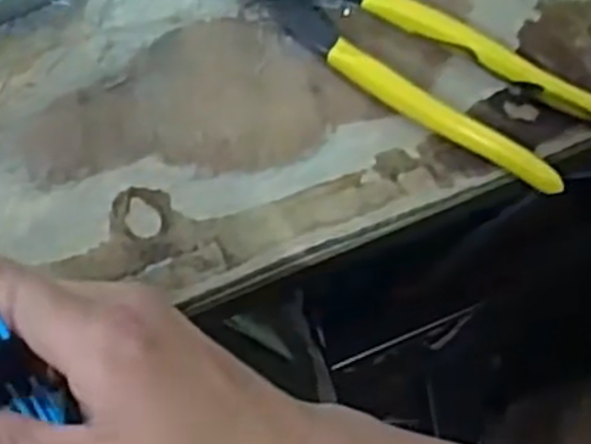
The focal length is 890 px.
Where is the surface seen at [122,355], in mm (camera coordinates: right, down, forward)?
(-49, 38, 249)

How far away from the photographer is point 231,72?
15.17 inches

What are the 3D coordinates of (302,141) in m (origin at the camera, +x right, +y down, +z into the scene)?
(0.003, -0.034, 0.377)

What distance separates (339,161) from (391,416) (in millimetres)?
798

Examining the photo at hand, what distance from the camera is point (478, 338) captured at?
1139 mm

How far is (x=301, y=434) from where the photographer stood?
28.3 cm

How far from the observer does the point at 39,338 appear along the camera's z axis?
254 millimetres

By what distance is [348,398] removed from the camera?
3.616ft

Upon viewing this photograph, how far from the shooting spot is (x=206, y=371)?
10.54 inches

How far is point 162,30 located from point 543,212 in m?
0.84

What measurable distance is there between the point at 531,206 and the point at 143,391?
3.156 ft

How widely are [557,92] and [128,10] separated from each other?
0.19 meters

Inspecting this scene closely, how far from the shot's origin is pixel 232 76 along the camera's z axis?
38.5cm

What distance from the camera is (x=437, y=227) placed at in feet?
3.74

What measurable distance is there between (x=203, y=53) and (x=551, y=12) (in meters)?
0.15

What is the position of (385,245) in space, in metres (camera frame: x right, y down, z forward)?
(0.112, 0.030, 1.137)

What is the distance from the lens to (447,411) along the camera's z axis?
111.5cm

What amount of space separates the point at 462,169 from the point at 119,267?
14.6 centimetres
